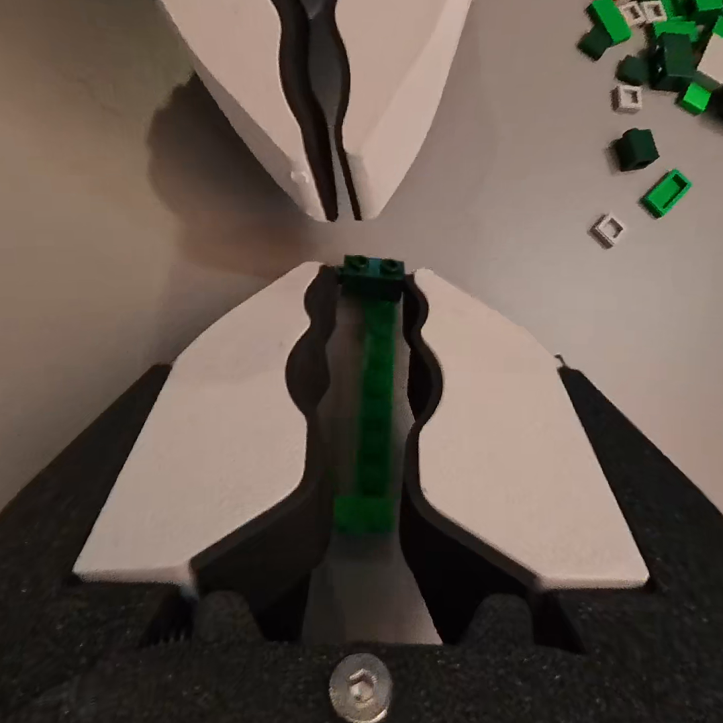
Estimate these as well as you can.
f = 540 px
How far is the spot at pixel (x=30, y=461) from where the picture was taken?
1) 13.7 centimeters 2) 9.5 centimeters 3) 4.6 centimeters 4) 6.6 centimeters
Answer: 1
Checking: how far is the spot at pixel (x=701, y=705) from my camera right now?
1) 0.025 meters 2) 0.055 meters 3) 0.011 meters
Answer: 2
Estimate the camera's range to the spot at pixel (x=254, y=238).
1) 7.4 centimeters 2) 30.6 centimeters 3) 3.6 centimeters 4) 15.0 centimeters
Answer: 4
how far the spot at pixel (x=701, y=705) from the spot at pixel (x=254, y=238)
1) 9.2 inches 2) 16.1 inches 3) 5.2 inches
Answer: 3
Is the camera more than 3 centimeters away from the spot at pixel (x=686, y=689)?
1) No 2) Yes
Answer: 2
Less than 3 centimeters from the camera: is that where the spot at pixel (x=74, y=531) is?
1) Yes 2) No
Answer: 2
